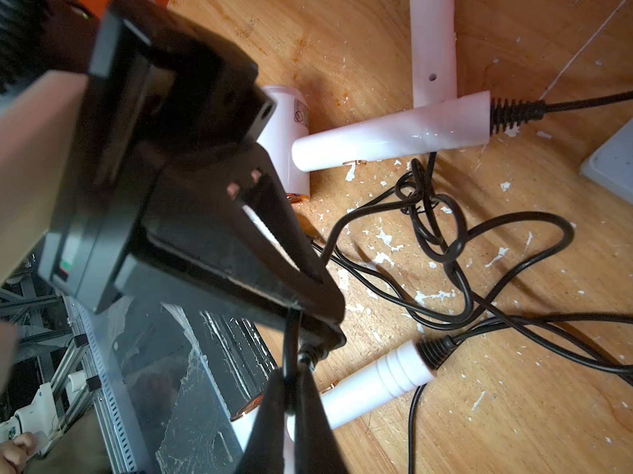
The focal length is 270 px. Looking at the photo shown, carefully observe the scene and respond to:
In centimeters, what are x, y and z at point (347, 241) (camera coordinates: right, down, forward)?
(3.3, 0.4, 30.4)

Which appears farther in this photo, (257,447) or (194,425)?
(194,425)

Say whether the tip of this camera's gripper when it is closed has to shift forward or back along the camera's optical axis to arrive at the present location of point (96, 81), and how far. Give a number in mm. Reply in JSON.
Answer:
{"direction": "back", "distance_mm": 30}

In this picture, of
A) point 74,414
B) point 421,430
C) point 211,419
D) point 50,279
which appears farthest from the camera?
point 74,414

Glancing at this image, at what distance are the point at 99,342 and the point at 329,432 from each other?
30.86 inches

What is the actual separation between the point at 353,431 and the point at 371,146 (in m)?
0.286

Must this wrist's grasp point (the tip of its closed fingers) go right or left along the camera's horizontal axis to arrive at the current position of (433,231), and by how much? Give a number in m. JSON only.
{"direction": "right", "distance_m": 0.109}

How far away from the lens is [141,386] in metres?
0.518

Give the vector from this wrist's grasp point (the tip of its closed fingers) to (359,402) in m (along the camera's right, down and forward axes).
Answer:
(0.048, 0.099, 0.168)

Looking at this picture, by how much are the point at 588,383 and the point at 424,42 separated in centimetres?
27.9

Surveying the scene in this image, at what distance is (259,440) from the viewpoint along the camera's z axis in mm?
65

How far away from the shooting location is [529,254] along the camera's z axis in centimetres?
23.4

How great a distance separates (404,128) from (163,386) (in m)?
0.563

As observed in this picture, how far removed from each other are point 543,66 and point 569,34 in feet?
0.077

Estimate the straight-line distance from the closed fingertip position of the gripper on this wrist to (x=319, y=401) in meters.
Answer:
0.020

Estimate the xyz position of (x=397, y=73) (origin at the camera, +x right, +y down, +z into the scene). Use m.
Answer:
(0.080, -0.156, 0.277)

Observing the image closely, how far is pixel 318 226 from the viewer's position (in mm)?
322

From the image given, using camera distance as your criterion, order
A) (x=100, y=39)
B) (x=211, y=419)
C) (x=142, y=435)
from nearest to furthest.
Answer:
1. (x=100, y=39)
2. (x=211, y=419)
3. (x=142, y=435)

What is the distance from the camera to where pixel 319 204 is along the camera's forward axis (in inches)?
12.61

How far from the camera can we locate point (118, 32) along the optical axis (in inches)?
2.45

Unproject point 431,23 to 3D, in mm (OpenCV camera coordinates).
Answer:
(95, -168, 231)

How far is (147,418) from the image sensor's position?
509 millimetres

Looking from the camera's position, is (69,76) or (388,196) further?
(388,196)

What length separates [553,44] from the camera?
224 mm

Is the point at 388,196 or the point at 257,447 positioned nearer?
the point at 257,447

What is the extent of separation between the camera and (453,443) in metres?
0.262

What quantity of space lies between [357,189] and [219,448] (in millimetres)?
426
